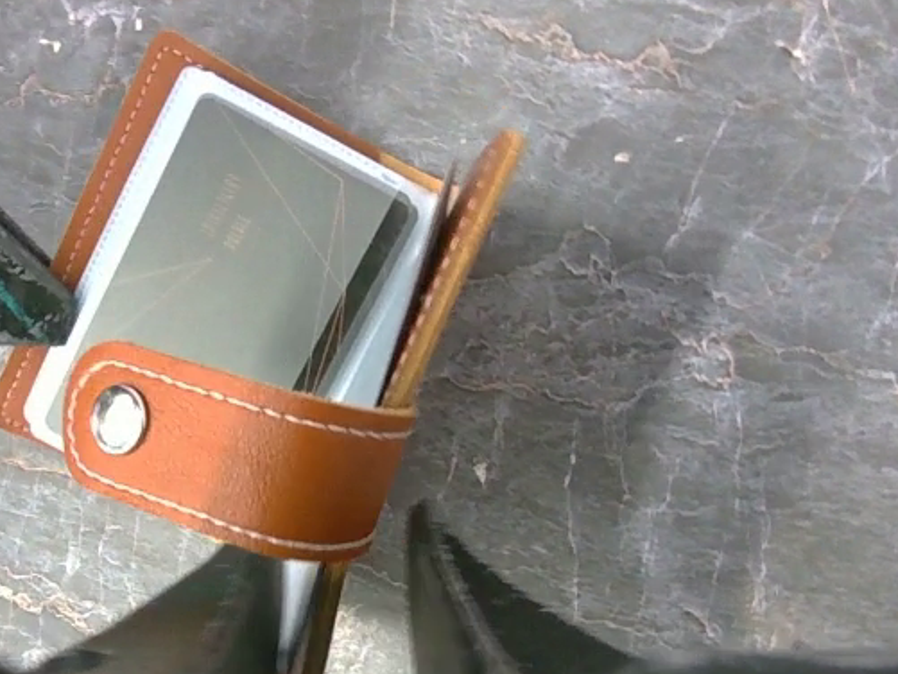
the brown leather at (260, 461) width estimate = 22 mm.
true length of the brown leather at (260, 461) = 46 mm.
